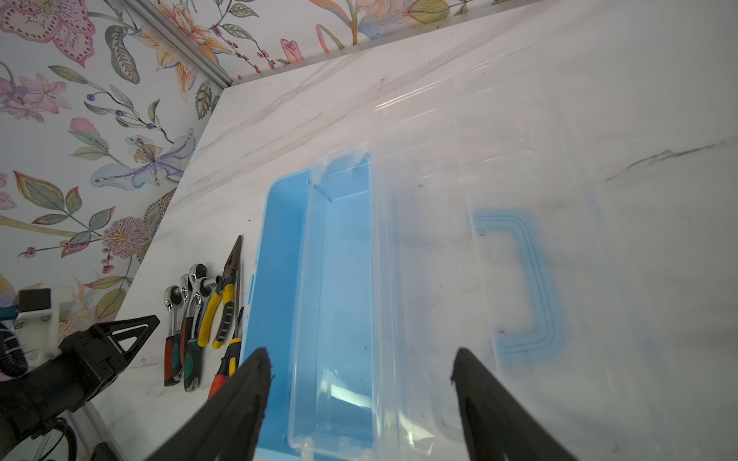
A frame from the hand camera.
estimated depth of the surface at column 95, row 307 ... 22.6 inches
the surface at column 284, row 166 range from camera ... 18.1 inches
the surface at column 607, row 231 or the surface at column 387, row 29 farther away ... The surface at column 387, row 29
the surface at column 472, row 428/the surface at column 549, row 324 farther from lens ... The surface at column 549, row 324
